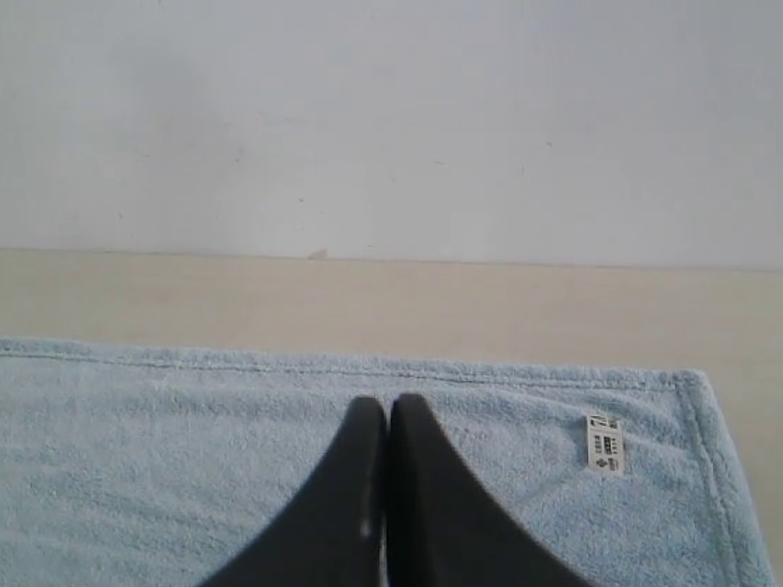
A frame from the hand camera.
Input: Estimate the distance that separates the light-blue fluffy towel at pixel (x=112, y=472) and the small white label at pixel (x=605, y=430). Give it in inches. No need to be exact.
Output: 12in.
Input: Verify: width of the small white label at pixel (x=605, y=430) > 2in? Reply YES or NO.
Output: NO.
